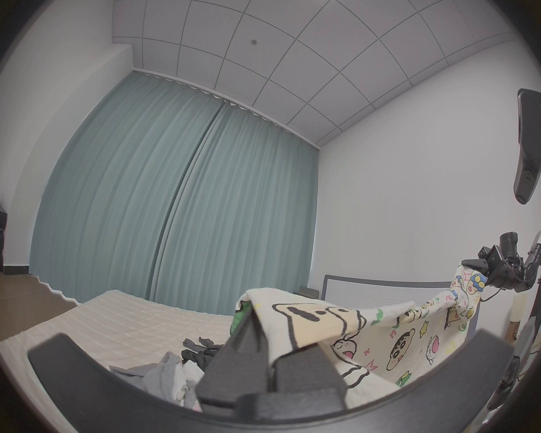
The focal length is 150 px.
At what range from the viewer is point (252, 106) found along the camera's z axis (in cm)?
191.5

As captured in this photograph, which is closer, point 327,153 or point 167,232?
point 167,232

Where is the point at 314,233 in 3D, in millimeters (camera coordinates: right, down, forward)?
(619, 243, 2076)

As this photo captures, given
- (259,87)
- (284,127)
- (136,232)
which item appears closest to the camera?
(136,232)

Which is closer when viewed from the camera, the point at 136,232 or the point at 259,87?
the point at 136,232

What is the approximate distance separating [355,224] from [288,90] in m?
1.855

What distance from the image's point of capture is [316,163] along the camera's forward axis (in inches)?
95.30

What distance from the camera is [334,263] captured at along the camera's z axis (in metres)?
1.613

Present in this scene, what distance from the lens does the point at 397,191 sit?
1159 millimetres

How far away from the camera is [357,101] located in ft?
4.905

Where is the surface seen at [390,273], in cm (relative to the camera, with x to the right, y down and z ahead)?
(100.8, 47.9, 102.4)

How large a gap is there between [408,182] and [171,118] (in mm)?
2601

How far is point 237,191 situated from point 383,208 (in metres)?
1.519

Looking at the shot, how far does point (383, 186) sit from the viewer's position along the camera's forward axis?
130.9 centimetres

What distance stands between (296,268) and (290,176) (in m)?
1.238

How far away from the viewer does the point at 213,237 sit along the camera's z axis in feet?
4.630

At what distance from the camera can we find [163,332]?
572mm

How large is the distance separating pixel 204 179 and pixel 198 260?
815mm

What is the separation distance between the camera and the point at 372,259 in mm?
1222

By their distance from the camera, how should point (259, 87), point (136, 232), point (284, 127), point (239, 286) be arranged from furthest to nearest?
point (284, 127), point (259, 87), point (239, 286), point (136, 232)

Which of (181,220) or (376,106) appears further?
(376,106)

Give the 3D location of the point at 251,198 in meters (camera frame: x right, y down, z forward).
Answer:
(-0.212, -0.202, 1.700)

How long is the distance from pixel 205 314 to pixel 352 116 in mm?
2848
